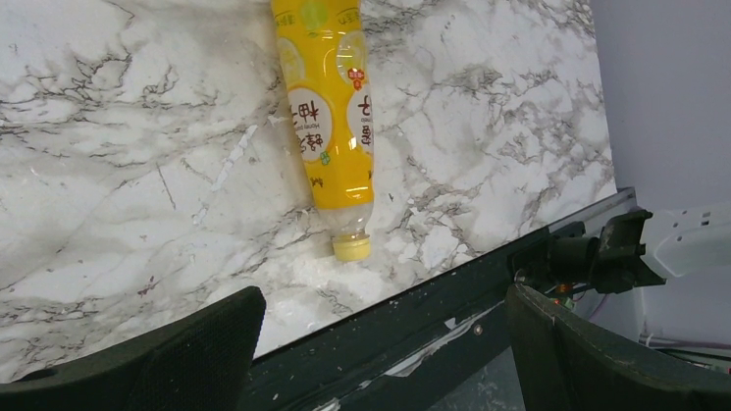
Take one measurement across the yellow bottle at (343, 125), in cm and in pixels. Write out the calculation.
Actual size ≈ 5.7 cm
Edges: (296, 133), (372, 121)
Apparent size = √((372 − 296)² + (133 − 121)²) = 77 px
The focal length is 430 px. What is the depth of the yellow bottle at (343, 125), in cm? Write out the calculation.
Depth = focal length × actual size / apparent size = 430 × 5.7 / 77 = 31.8 cm
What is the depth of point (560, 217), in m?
0.629
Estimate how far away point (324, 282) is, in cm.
36.5
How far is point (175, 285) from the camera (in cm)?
28.9
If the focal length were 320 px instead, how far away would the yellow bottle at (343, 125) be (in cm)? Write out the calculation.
Depth = focal length × actual size / apparent size = 320 × 5.7 / 77 = 23.7 cm
